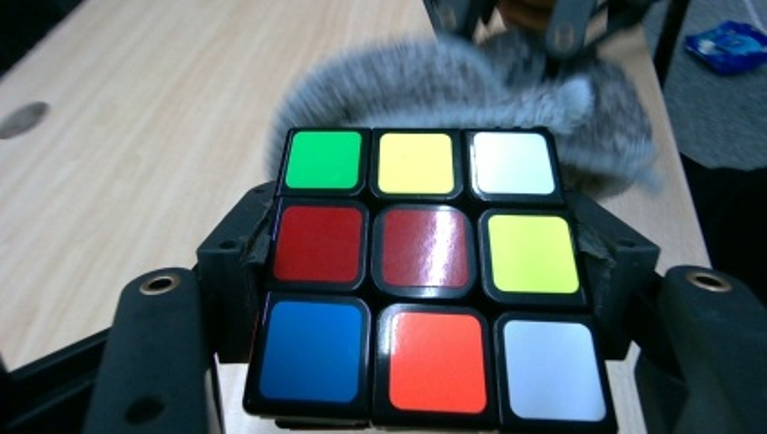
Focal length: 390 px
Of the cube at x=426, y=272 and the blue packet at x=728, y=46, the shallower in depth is the cube.
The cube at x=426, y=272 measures 0.019m across.
